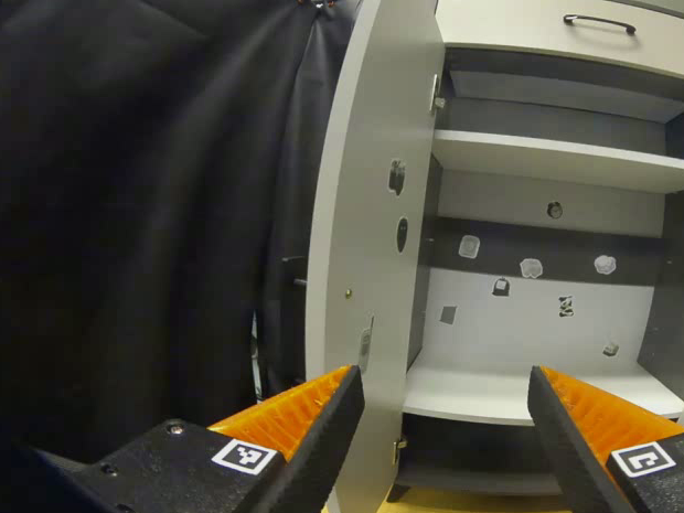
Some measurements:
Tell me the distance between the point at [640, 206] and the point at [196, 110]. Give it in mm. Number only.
903
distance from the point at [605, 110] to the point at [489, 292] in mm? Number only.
471
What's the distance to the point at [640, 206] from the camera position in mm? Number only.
491
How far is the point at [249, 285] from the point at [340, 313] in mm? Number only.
613
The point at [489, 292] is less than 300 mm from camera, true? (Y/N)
N
